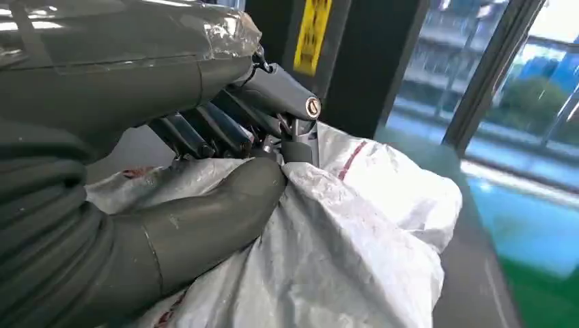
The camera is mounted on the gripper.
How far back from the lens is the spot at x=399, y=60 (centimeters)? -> 23.1 centimetres.
